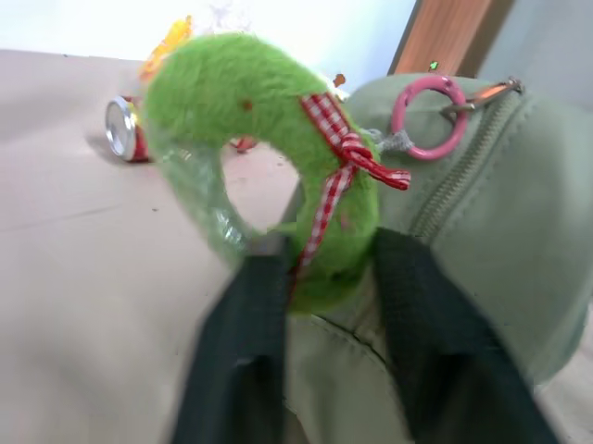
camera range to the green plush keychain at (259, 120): 9.5 centimetres
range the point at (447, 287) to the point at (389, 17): 107.4 centimetres
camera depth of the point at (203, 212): 11.3 centimetres
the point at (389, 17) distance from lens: 96.5 centimetres
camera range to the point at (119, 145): 29.5 centimetres
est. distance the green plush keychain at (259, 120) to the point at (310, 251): 3.7 centimetres
